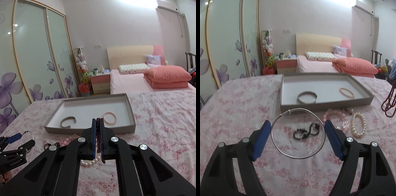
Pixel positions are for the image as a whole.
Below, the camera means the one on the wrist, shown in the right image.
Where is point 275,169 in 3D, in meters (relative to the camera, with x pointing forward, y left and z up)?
(0.130, 0.043, -0.133)

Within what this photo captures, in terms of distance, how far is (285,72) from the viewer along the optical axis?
2.022m

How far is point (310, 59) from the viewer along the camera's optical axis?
5.731 ft

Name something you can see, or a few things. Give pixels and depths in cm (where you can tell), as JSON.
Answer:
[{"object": "dark red bead necklace", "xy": [390, 101]}, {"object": "pink bead bracelet", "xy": [346, 93]}, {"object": "cuff bangle", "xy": [307, 97]}, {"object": "grey tray", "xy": [326, 104], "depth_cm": 23.7}, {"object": "black bead bracelet", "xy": [307, 132]}, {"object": "bed", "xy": [227, 108], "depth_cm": 25.9}]

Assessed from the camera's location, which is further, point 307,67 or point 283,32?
point 283,32

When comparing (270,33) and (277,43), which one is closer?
(270,33)

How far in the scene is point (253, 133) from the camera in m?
0.083

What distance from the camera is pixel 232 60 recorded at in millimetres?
933

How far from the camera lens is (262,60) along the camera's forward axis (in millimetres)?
2047

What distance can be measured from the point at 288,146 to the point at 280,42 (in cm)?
227.4

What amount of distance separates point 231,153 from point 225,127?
0.683 ft

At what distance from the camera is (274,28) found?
1.672 meters

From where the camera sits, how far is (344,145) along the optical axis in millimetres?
67

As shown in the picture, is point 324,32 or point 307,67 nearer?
point 307,67

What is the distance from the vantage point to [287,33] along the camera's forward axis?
1.792 meters

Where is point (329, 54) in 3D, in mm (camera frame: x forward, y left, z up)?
(1884, -724, 999)

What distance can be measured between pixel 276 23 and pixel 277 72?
125.4 cm

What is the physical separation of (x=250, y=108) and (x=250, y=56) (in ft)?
5.347
